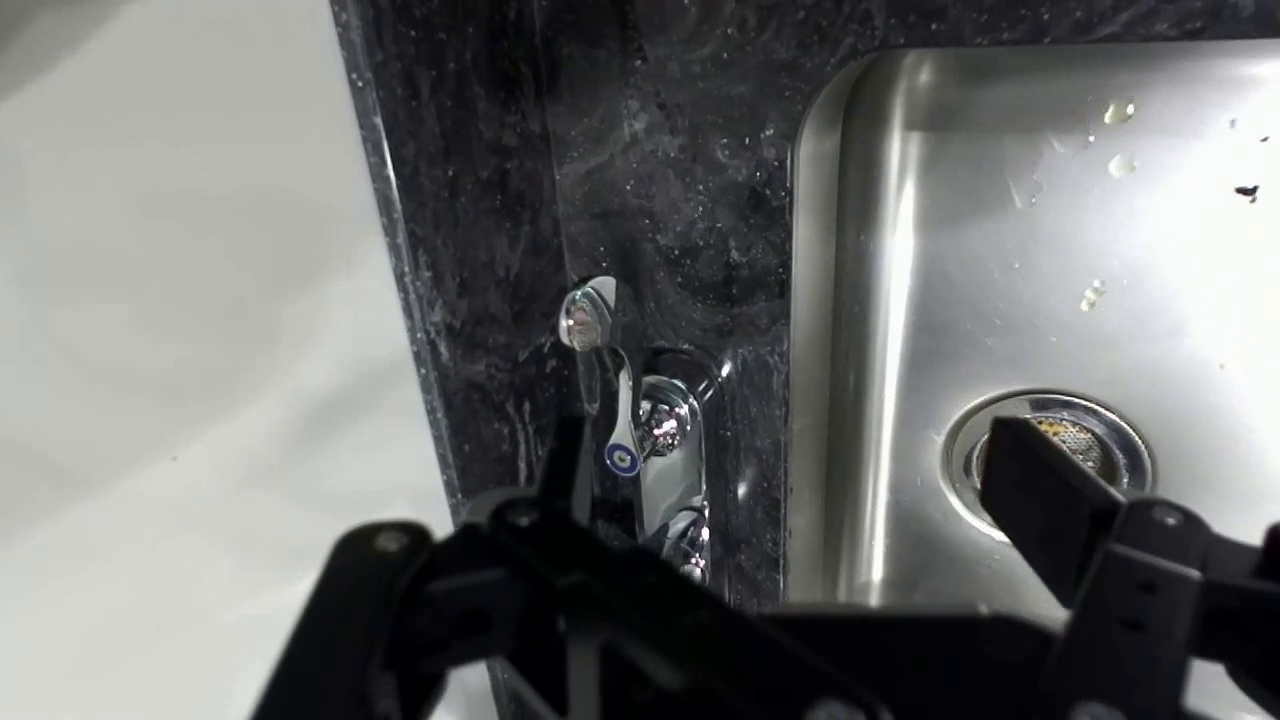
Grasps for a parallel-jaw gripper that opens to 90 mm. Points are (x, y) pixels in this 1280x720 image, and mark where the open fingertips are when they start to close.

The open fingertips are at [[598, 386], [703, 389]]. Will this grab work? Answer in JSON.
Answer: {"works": true}

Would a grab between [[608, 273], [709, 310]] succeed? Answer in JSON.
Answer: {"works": false, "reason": "slips"}

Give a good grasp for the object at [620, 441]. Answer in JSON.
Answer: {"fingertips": [[595, 397], [717, 427]]}

